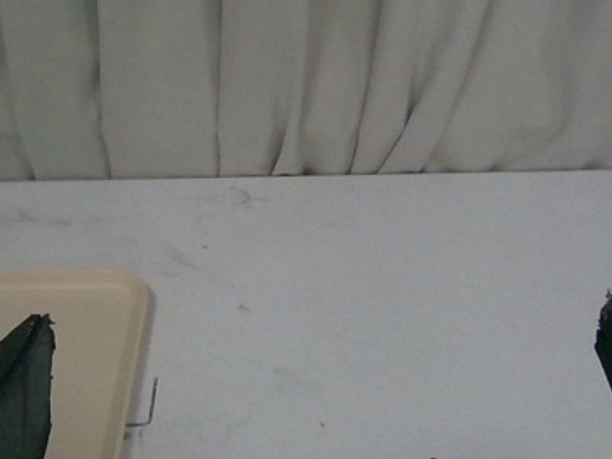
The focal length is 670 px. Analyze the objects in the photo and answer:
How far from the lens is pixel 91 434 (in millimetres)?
395

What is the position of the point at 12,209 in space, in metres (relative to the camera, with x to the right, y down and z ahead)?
(-0.264, -0.018, 0.581)

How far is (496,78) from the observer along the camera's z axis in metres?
0.578

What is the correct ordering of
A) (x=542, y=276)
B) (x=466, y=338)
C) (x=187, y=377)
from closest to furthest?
(x=187, y=377) → (x=466, y=338) → (x=542, y=276)

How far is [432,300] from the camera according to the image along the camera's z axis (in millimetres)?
513

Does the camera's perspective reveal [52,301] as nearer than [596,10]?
Yes

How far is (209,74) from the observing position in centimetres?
54.9

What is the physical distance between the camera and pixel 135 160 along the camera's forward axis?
604mm

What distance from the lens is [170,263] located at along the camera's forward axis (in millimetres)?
531

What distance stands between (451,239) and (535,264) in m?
0.067

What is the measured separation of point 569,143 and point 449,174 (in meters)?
0.111

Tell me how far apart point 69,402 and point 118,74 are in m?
0.263

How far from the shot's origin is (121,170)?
0.611m

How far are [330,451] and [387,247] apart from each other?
20.3cm

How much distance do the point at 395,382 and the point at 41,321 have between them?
37.4 centimetres

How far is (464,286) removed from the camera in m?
0.527

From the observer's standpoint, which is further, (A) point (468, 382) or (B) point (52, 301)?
(B) point (52, 301)

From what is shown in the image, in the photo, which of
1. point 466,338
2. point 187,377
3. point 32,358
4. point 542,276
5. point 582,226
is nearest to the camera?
point 32,358

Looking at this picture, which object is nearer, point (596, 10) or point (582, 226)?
point (596, 10)

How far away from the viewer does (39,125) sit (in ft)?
1.825

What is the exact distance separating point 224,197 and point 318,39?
168mm

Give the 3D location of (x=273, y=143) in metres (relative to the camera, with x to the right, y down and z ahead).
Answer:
(-0.031, -0.079, 0.607)

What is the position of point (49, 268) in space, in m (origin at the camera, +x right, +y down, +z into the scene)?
(-0.204, 0.031, 0.520)
